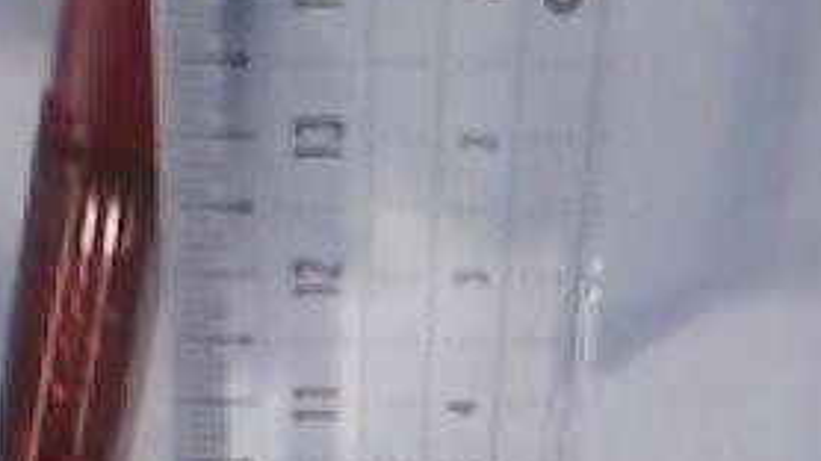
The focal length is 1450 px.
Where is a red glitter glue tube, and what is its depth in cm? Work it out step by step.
Pixel: (90, 190)
Opposite edges: (22, 260), (142, 277)
Apparent size = sqrt((142 - 22)**2 + (277 - 260)**2) = 121 px
Real size ~ 1.2 cm
Distance = focal length * real size / apparent size = 1450 * 1.2 / 121 = 14.4 cm
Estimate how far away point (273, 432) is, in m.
0.110
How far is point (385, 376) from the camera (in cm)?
11.0
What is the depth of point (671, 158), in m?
0.150
